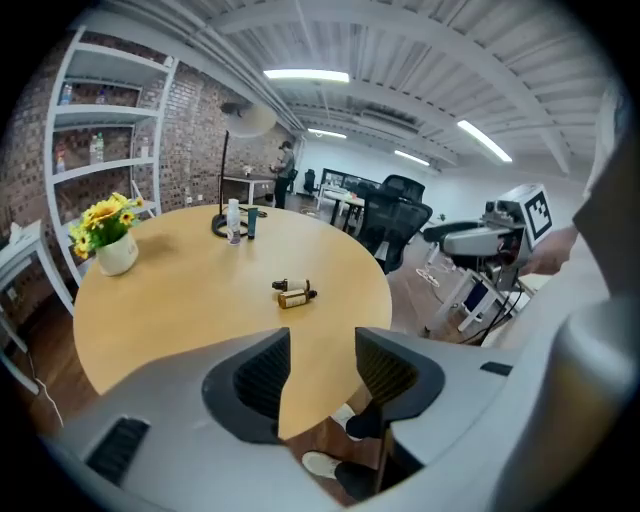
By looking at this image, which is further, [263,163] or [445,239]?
[263,163]

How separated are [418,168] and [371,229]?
17.285ft

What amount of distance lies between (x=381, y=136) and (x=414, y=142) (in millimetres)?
1085

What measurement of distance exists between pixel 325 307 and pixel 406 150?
613.8cm

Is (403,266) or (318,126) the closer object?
(403,266)

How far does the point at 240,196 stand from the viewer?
130.06 inches

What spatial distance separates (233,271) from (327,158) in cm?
570.2

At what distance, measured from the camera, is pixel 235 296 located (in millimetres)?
282

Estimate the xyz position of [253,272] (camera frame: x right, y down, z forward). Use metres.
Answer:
(-0.176, 0.052, 0.360)

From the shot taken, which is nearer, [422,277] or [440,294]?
[440,294]

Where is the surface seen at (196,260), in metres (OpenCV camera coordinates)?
(-0.339, 0.023, 0.334)

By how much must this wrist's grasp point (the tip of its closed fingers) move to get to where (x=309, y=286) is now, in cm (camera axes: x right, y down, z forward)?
(-4.0, 2.7, 23.2)

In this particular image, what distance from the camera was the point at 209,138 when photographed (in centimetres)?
181.6

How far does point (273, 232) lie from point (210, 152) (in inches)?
109.01

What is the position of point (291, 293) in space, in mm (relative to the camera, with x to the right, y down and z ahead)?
(-63, 82, 288)

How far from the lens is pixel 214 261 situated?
0.35 metres

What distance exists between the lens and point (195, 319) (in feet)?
0.68

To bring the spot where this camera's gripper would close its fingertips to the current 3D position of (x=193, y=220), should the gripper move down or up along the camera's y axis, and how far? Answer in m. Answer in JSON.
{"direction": "up", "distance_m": 0.187}

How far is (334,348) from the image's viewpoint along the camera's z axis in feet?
0.77

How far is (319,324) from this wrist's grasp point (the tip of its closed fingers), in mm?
187

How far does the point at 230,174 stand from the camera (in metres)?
2.59

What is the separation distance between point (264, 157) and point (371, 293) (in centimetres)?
474.2

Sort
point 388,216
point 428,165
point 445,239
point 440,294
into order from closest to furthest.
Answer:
point 445,239 → point 388,216 → point 440,294 → point 428,165

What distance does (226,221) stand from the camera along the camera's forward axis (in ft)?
1.81

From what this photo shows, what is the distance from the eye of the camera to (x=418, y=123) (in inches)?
103.92

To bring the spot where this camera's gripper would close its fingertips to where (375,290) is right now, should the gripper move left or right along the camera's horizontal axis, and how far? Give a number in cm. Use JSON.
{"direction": "right", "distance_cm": 13.9}

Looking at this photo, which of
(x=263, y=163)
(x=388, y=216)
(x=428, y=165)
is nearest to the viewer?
(x=388, y=216)
